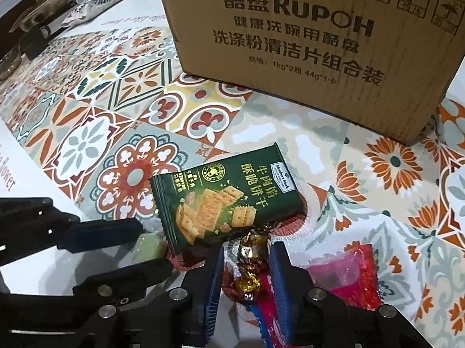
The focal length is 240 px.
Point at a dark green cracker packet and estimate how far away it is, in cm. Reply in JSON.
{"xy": [211, 203], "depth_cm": 13.5}
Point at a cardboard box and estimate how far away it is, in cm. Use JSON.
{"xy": [355, 25], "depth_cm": 11.0}
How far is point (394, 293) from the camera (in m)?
0.120
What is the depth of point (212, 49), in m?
0.183
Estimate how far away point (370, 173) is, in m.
0.162
